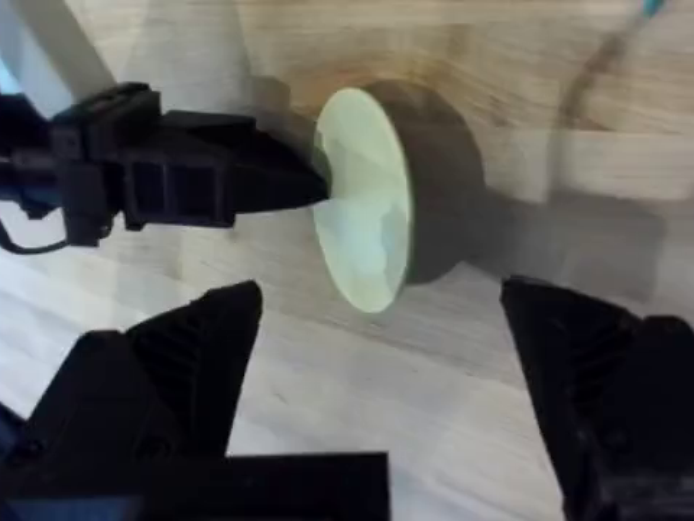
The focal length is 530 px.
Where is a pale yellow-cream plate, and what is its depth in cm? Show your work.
Position in the image: (363, 222)
Opposite edges: (360, 90), (366, 311)
Apparent size = sqrt((366 - 360)^2 + (311 - 90)^2) = 221 px
True size ≈ 11.2 cm
Distance from the camera = focal length * true size / apparent size = 530 * 11.2 / 221 = 26.9 cm
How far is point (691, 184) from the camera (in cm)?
21.1
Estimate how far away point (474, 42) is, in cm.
24.4
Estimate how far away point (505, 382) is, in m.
0.288
